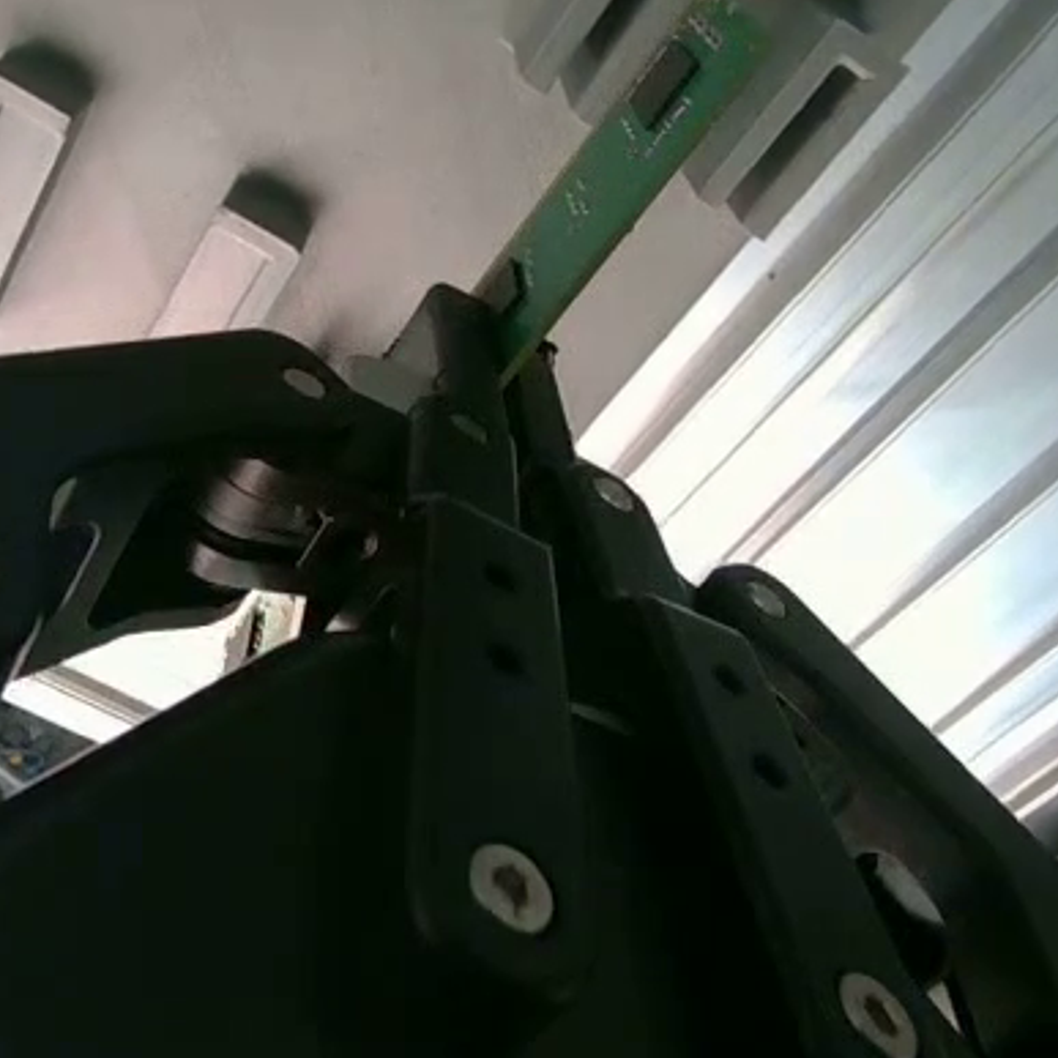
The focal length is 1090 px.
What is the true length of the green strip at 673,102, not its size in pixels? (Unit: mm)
Approx. 51mm
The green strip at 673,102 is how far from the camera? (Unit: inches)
Approx. 5.6in
